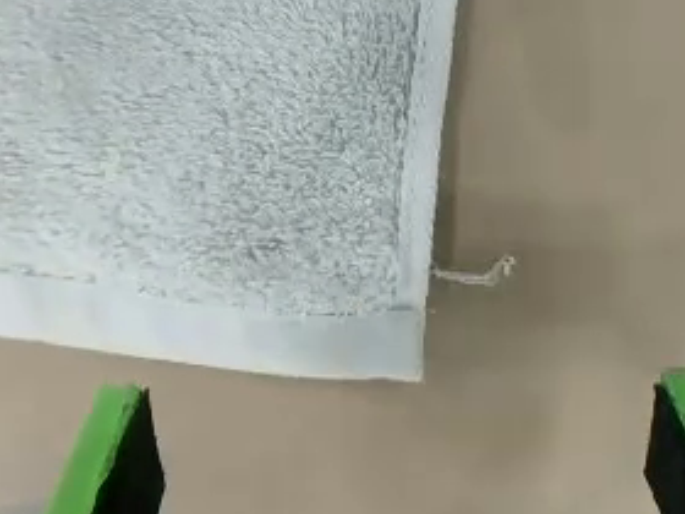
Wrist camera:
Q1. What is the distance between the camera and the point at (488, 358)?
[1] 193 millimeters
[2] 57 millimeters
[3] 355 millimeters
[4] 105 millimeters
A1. [1] 193 millimeters

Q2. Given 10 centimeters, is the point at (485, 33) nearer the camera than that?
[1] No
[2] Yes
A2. [1] No

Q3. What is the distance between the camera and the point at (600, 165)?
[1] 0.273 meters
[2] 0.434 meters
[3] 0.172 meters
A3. [3] 0.172 meters

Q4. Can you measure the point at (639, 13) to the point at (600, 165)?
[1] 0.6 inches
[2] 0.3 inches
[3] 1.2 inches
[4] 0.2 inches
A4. [3] 1.2 inches

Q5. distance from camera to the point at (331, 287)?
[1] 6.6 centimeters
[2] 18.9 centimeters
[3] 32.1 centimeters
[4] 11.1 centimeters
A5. [2] 18.9 centimeters

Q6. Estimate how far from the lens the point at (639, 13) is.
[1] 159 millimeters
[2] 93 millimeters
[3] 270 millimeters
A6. [1] 159 millimeters

